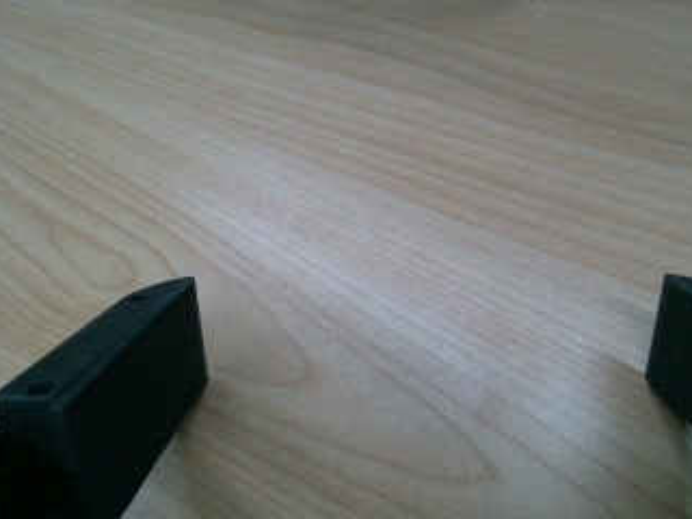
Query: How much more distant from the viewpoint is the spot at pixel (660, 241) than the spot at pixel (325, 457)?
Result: 3.1 centimetres
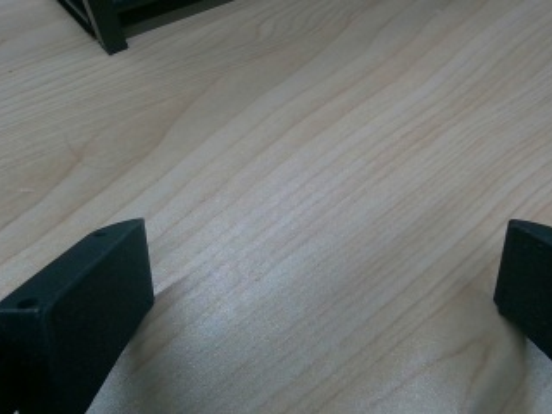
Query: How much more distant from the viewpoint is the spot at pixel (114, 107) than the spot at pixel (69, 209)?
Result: 3.4 centimetres
